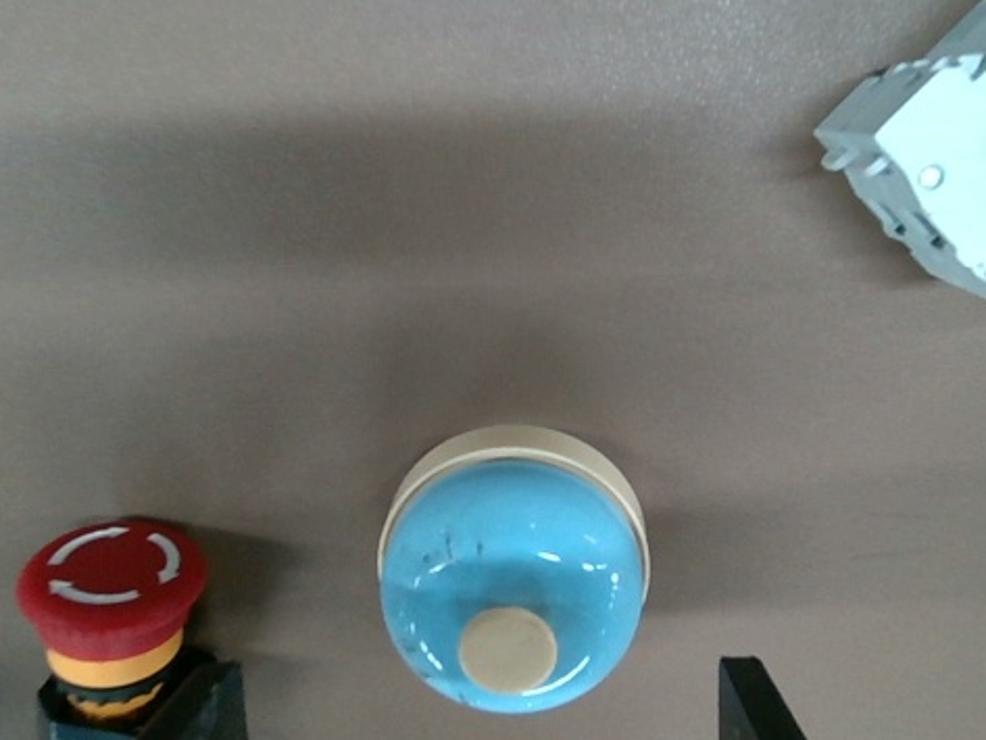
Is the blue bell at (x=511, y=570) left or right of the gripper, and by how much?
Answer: Right by 0.006 meters
